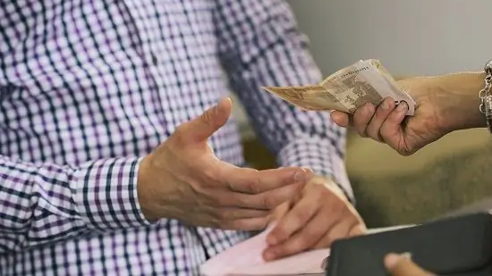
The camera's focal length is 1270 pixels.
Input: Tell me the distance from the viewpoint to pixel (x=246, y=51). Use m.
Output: 1.58 meters.
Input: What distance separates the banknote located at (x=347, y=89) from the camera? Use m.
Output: 1.19 meters.
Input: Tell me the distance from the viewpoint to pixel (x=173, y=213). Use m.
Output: 1.32 meters.
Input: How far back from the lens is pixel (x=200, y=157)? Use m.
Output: 1.29 meters.
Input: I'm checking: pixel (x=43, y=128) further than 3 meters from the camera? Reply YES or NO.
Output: NO.
